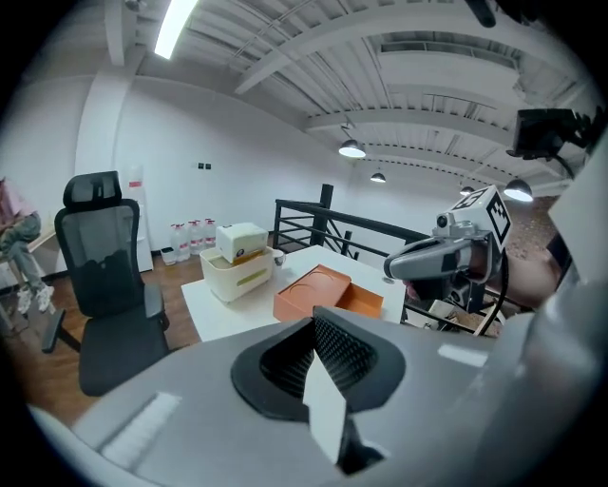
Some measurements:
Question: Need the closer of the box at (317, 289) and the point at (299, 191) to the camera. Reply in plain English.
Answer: Comparing how far the box at (317, 289) and the point at (299, 191) are from the camera, the nearer is the box at (317, 289).

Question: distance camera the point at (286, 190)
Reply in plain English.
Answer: From the viewpoint of this photo, the point at (286, 190) is 3.02 metres away.

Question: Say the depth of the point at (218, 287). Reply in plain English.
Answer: The range from the camera to the point at (218, 287) is 0.36 metres.

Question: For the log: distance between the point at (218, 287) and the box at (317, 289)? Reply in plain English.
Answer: The Euclidean distance from the point at (218, 287) to the box at (317, 289) measures 0.29 metres.

